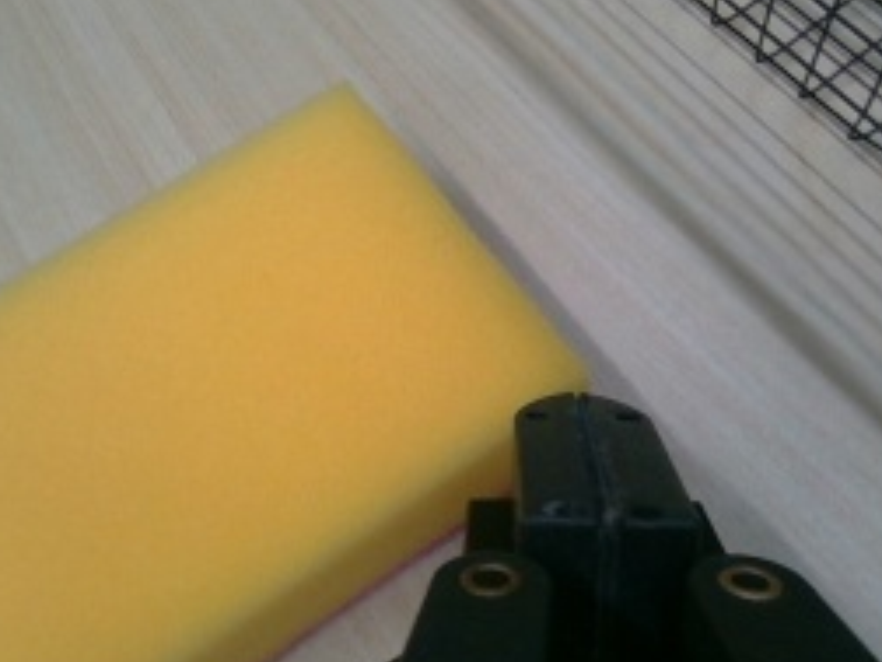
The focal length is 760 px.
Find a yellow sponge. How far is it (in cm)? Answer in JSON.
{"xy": [141, 460], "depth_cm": 11.4}
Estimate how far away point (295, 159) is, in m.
0.131
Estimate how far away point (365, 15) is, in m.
0.173
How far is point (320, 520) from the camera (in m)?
0.108
